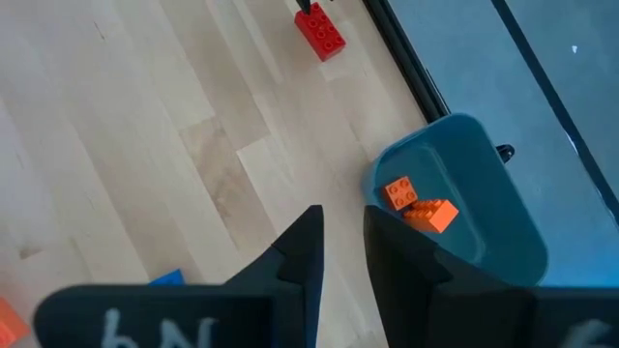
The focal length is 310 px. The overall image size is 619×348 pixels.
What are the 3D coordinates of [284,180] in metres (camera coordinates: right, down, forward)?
(-0.025, 0.007, 0.374)

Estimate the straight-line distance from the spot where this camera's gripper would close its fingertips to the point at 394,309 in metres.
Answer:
0.036

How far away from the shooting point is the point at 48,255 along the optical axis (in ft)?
1.032

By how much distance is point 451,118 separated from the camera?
34.3 cm

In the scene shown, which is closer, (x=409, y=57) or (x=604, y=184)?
(x=409, y=57)

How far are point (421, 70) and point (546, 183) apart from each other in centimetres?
139.8

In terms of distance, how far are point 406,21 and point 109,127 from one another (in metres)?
1.348

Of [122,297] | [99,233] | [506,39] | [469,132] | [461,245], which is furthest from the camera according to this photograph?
[506,39]

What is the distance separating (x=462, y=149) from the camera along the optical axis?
0.375 m

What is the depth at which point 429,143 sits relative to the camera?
40.5 centimetres

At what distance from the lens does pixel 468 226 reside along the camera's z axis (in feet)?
1.336

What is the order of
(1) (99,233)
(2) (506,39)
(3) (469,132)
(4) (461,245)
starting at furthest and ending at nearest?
1. (2) (506,39)
2. (4) (461,245)
3. (3) (469,132)
4. (1) (99,233)

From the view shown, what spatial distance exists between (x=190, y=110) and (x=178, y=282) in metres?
0.190

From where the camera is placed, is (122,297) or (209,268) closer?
(122,297)

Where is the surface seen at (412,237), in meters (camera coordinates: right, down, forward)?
(0.028, 0.016, 0.082)

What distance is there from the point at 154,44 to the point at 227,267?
0.269 m

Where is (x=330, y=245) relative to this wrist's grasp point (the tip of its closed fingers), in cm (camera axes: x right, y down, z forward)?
(1.8, 6.6, 26.6)

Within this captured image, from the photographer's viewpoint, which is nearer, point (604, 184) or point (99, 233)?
point (99, 233)

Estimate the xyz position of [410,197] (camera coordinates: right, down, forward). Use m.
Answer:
(0.125, 0.028, 0.378)

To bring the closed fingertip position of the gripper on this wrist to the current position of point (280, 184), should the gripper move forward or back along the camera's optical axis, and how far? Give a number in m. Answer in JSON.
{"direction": "forward", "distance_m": 0.263}

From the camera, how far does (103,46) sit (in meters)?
0.350

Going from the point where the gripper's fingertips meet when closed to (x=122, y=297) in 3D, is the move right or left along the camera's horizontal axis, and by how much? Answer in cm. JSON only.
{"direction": "left", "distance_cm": 3.1}

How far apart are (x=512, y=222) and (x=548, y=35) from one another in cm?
164.5

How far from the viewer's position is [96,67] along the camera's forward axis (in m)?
0.346

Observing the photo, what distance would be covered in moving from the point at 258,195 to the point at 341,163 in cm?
10.9

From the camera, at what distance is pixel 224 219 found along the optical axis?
0.355 metres

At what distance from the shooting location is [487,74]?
55.35 inches
